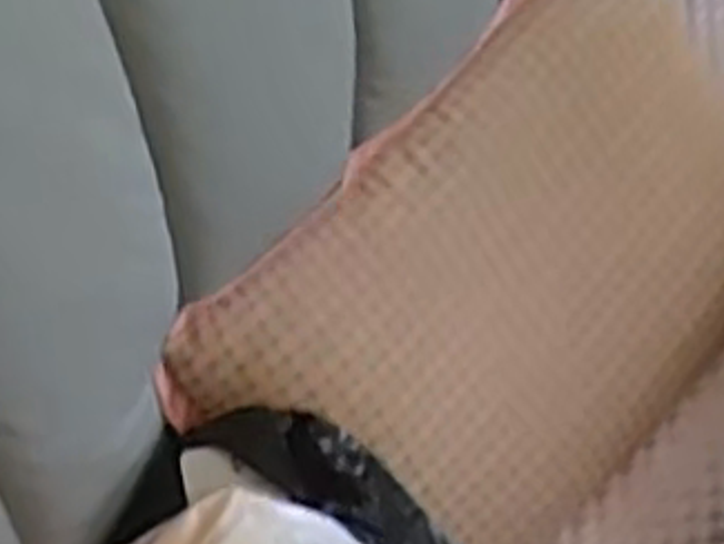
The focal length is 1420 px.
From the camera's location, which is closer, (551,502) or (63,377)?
(63,377)

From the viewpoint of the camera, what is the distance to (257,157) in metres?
0.725

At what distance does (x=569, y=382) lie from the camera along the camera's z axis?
0.879 m

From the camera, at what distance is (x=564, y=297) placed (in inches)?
34.84

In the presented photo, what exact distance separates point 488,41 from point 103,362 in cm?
32.6

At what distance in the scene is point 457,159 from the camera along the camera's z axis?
0.863 m

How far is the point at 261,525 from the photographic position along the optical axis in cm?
72.3

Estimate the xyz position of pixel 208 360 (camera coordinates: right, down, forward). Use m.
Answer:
(-0.084, 0.048, 0.775)

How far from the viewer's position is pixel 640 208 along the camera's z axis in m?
0.913

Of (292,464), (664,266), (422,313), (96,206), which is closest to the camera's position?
(96,206)

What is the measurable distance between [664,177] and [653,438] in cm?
17.0

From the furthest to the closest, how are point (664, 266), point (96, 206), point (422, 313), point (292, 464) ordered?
point (664, 266), point (422, 313), point (292, 464), point (96, 206)

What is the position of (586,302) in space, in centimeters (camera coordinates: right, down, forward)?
(14.0, 1.9, 89.2)

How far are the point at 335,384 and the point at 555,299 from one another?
0.171 metres

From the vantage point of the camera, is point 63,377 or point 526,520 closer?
point 63,377

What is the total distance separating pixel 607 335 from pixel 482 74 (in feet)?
0.591

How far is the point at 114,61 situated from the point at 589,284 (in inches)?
15.58

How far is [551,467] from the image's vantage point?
2.834 ft

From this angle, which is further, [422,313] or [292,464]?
[422,313]

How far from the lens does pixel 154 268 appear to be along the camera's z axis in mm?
710

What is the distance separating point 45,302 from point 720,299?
48.9cm

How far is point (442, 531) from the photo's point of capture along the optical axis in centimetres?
81.9

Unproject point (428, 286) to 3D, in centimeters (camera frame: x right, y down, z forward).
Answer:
(3.9, 0.9, 83.9)
